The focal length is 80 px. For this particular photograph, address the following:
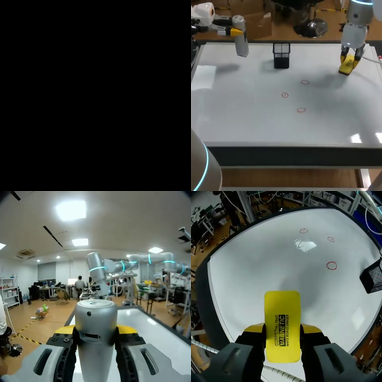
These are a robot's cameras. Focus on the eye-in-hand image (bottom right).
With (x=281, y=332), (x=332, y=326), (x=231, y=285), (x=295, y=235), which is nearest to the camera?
(x=281, y=332)

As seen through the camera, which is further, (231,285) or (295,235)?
(295,235)

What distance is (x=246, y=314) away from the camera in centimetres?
18.1

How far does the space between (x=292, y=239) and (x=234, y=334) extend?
324mm

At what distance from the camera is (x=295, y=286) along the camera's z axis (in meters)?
0.196

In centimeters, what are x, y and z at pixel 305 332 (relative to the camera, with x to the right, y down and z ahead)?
(2.1, 4.9, 7.8)

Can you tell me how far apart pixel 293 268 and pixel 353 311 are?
8.26 inches

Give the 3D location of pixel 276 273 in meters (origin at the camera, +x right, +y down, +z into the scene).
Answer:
(-0.026, -0.033, 0.206)

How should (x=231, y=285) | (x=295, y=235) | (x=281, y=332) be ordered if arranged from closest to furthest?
(x=281, y=332) → (x=231, y=285) → (x=295, y=235)

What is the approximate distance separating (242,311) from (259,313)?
0.048 meters

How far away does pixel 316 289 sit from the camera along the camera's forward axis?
193 mm

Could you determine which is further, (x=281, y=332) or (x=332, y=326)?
(x=332, y=326)

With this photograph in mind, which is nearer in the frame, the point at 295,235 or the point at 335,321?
the point at 335,321

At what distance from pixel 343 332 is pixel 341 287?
0.414 feet

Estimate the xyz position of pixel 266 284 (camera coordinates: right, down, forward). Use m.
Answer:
(-0.048, -0.005, 0.199)

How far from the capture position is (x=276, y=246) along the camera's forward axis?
0.750 feet

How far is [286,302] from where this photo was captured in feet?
0.323

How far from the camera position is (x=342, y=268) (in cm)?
20.7

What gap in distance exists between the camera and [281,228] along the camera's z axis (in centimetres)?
25.1

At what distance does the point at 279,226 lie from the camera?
0.841ft

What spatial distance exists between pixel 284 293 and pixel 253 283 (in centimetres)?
12.9

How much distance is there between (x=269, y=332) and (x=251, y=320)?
0.370 ft

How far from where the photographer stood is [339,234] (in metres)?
0.248
